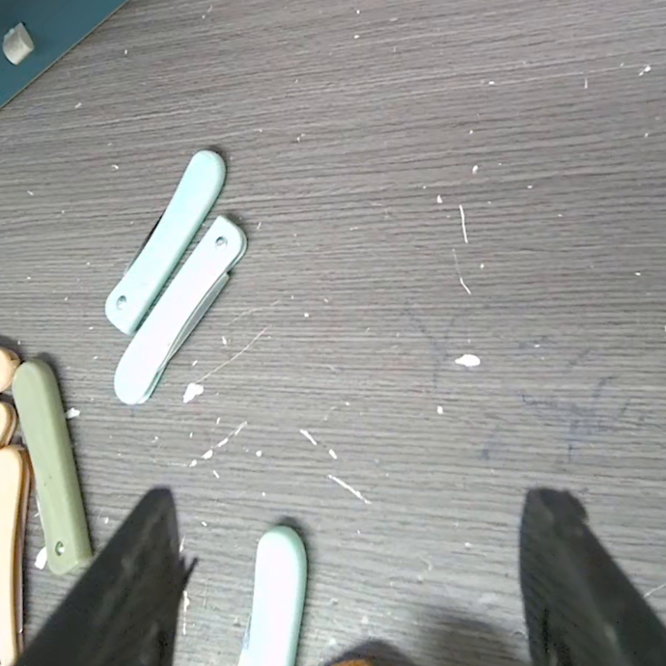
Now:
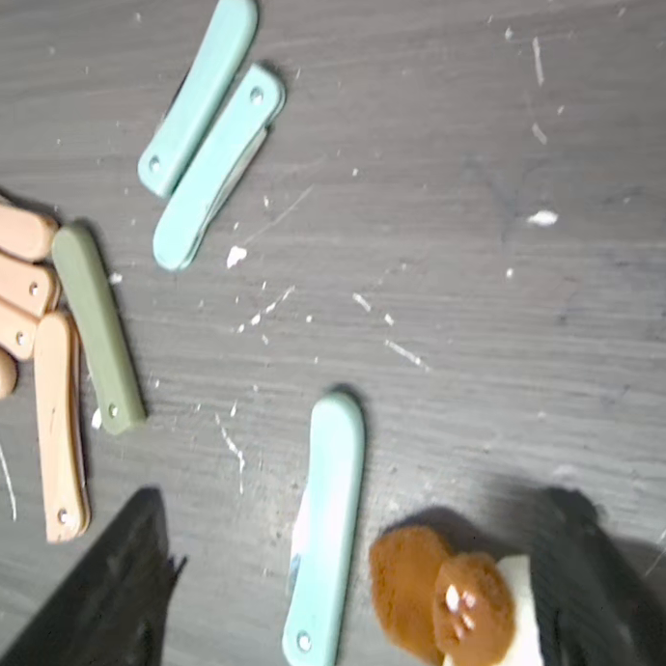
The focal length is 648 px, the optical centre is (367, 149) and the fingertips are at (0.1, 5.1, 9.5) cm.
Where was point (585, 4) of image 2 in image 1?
[500, 179]
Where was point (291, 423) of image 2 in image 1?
[236, 559]
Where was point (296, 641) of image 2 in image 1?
out of view
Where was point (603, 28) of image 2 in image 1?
[515, 199]
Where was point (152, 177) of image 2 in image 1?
[118, 314]
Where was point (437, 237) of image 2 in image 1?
[377, 377]
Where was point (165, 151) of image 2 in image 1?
[133, 290]
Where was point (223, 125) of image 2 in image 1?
[189, 268]
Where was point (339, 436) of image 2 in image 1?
[284, 565]
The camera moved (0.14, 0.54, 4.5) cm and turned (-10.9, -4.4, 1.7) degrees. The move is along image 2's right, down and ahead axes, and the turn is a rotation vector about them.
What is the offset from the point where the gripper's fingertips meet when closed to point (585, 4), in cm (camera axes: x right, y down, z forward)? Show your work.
Match in image 1: (500, 179)
Lens distortion: small, but non-square pixels can throw off triangulation
Depth by eye ≈ 24.4 cm
Right of the camera ≈ 8.2 cm
Down from the camera ≈ -5.1 cm
From the fingertips = (right, down, depth) - fingertips = (8.2, -5.1, 24.4) - (0.1, 5.1, 9.5) = (8.1, -10.2, 14.9) cm
Between the fingers? no
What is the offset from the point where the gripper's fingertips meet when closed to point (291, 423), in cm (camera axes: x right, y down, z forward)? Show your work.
Match in image 1: (236, 559)
Lens distortion: small, but non-square pixels can throw off triangulation
Depth by eye ≈ 27.5 cm
Right of the camera ≈ -3.2 cm
Down from the camera ≈ 10.8 cm
From the fingertips = (right, down, depth) - fingertips = (-3.2, 10.8, 27.5) - (0.1, 5.1, 9.5) = (-3.3, 5.7, 18.0) cm
Between the fingers? no
